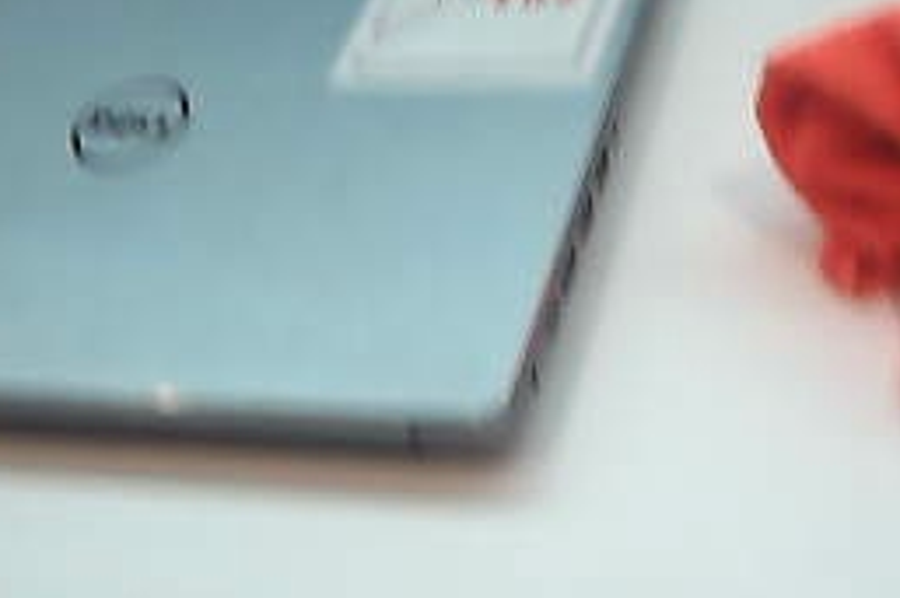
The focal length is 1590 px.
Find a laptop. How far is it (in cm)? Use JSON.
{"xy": [225, 180], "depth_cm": 49.3}
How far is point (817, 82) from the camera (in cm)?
41.7
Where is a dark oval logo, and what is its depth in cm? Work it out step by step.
Position in the image: (138, 113)
Endpoints: (72, 153), (188, 95)
Size in the image = sqrt((188 - 72)**2 + (153 - 95)**2) = 130 px
Physical size ~ 4.2 cm
Distance = focal length * physical size / size in the image = 1590 * 4.2 / 130 = 51.4 cm
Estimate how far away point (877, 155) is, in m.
0.42
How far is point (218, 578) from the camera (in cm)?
41.3
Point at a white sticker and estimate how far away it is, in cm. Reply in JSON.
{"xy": [481, 5], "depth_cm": 52.7}
